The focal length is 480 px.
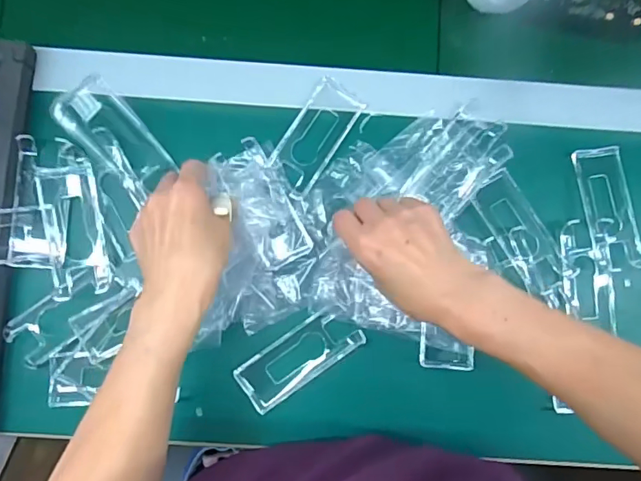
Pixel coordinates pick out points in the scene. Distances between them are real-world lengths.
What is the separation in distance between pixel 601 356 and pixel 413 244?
0.428ft

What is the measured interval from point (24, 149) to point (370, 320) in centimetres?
32.6

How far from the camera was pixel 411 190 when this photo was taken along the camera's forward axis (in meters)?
0.41

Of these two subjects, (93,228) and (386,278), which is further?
(93,228)

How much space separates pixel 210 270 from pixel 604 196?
351 mm

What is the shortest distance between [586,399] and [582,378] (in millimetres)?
12

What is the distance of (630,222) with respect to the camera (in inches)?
16.55

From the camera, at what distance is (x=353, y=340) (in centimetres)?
41.2

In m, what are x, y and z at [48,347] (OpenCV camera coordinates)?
(-0.231, 0.091, 0.404)

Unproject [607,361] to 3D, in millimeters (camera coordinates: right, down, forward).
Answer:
(160, 67, 266)

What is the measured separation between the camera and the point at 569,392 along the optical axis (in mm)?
276

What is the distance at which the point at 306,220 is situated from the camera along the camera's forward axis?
1.375 feet

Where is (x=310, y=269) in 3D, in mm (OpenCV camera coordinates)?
(-9, 25, 411)

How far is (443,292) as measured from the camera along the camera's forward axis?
319 millimetres

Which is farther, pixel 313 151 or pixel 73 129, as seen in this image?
pixel 313 151

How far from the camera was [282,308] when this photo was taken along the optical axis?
16.04 inches

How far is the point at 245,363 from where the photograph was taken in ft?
1.33

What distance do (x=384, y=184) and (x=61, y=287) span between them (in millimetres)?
283

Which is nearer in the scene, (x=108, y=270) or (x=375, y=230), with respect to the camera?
(x=375, y=230)

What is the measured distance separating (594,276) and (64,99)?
0.47 metres

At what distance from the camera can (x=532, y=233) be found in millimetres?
423
